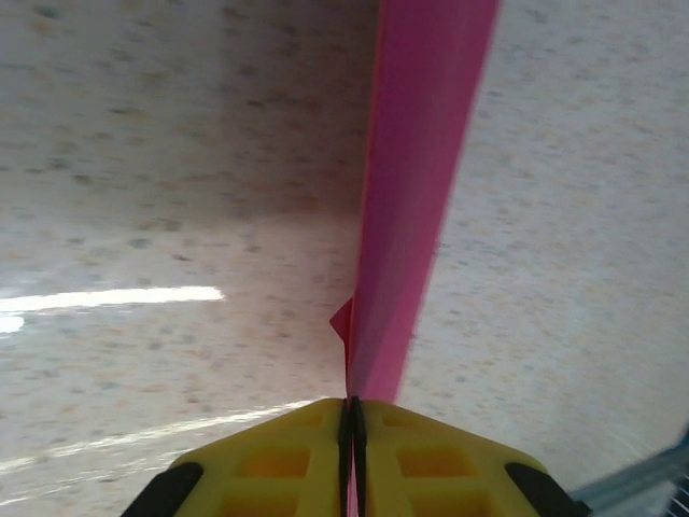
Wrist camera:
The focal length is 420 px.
### Say which is nearer to the lens: the speckled beige tabletop at column 163, row 162 or the narrow folded magenta-pink paper at column 415, row 194.
The speckled beige tabletop

### The spot at column 454, row 63: less than 20 cm from camera? Reply YES or NO.
YES

### how far past the spot at column 74, row 410 is the spot at column 630, row 287, depth-wise
Approx. 11.6 cm

### which is nearer, the spot at column 163, row 193 or the spot at column 340, row 340
The spot at column 163, row 193

### The spot at column 365, row 433 is how far from the camera?
Approx. 7.2 cm

### Camera-to-spot at column 640, row 165 range?
Approx. 19.8 cm

### What's the length of the vector from the speckled beige tabletop at column 163, row 162 to the spot at column 340, row 340?
Approx. 9.1 cm

